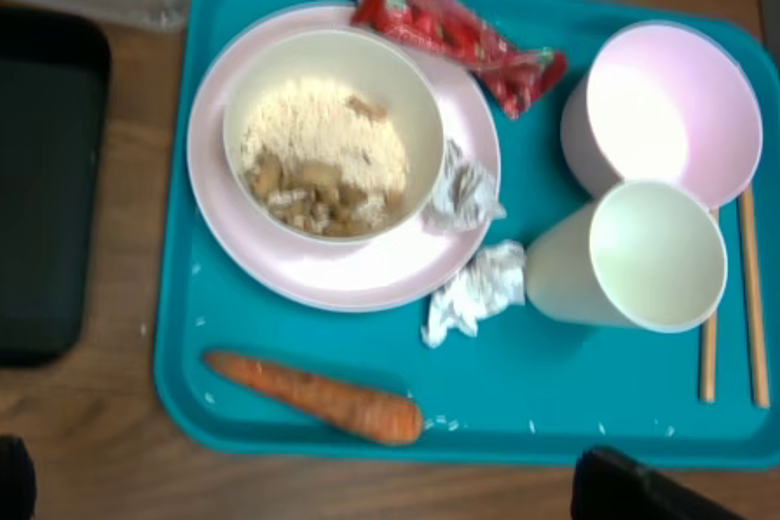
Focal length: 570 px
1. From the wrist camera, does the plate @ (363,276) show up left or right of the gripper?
Right
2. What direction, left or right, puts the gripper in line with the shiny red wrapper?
Right
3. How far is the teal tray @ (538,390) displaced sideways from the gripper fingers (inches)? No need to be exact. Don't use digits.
Right six inches
